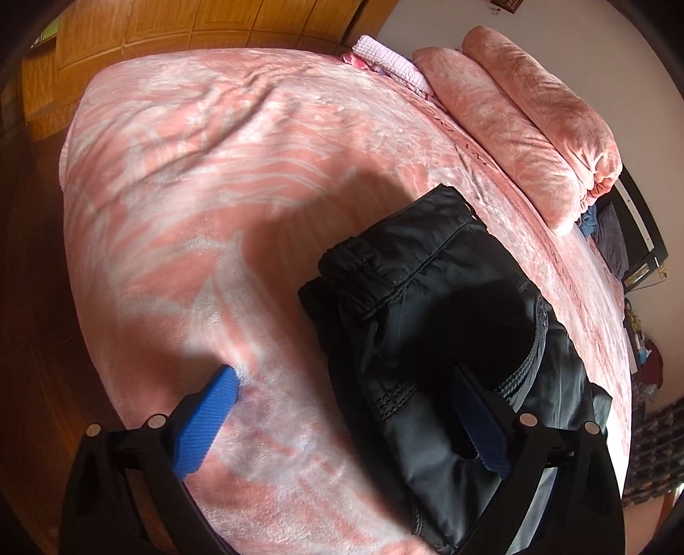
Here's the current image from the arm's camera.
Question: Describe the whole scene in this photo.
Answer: A wide-angle view shows a bed covered in a soft pink and white blanket, with a dark garment lying on it and rolled pink bedding at the far side. Two gripper fingers with blue pads reach in from the bottom. Wooden furniture and a dark wooden floor are visible on the left, with a pale wall behind the bed.

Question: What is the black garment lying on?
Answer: The black garment is lying on a pink and white patterned blanket spread over the bed.

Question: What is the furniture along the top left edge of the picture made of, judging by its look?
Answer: Yellow-brown wood

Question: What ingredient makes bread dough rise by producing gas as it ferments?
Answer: Yeast

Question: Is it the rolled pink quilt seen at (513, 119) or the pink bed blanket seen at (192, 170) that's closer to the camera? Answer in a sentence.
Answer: When the rolled pink quilt seen at (513, 119) and the pink bed blanket seen at (192, 170) are compared by distance to the camera, the closer is the pink bed blanket.

